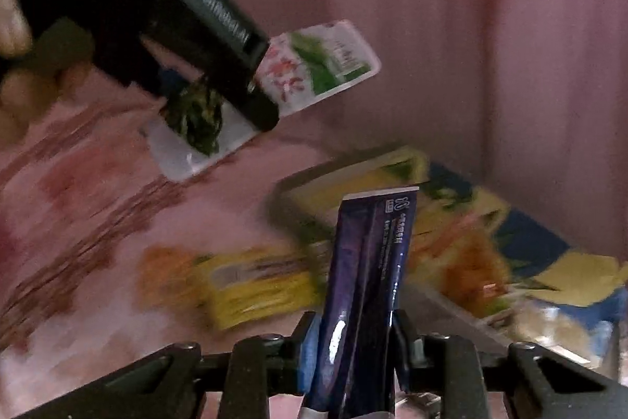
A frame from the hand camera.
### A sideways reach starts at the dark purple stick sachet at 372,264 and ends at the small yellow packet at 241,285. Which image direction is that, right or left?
left

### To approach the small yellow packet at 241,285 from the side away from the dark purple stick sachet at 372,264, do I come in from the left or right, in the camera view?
left

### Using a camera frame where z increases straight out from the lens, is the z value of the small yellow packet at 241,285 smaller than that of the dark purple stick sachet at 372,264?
no

